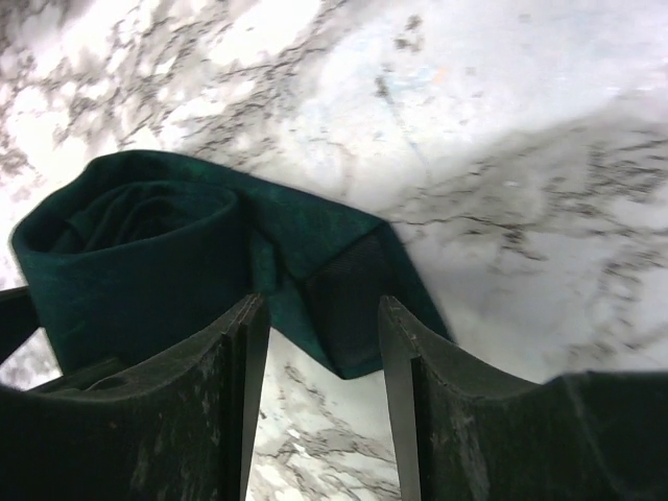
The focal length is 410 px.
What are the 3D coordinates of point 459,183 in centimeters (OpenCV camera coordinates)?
(4.4, -2.5, 14.6)

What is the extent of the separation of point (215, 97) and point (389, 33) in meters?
0.098

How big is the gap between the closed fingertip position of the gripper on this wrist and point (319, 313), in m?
0.043

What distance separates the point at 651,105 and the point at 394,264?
95 mm

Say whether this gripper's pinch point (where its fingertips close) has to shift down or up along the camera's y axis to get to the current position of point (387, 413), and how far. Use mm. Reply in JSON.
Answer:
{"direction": "down", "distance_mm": 56}

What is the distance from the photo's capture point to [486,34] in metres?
0.129

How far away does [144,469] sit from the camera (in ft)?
0.202

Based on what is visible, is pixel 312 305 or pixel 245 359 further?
pixel 312 305

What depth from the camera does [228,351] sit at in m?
0.099

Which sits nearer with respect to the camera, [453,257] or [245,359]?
[245,359]

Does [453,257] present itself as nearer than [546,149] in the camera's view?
No

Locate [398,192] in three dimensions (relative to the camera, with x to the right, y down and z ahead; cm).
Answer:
(2.4, -2.4, 16.0)

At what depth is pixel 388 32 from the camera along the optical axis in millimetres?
146

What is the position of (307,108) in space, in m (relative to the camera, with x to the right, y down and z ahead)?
(-0.013, -0.062, 0.174)

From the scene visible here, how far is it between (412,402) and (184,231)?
11.6cm

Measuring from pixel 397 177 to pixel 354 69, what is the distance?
0.148ft

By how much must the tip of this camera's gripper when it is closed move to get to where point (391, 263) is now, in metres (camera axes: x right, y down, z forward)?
(0.028, -0.015, 0.017)

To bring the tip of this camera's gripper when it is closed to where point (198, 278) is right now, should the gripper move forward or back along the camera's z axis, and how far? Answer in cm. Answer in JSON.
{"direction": "forward", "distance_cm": 2.2}

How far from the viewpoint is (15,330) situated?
0.156 meters

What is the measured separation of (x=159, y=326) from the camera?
0.163 m

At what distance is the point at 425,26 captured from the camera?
13.9cm

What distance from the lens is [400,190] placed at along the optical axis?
6.28 inches

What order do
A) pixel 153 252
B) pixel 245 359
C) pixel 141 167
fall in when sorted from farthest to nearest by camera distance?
pixel 141 167, pixel 153 252, pixel 245 359

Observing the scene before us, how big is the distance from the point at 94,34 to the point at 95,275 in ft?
0.620

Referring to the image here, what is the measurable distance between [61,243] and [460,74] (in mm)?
170

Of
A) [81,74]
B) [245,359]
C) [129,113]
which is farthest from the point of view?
[81,74]

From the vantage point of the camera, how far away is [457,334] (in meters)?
0.161
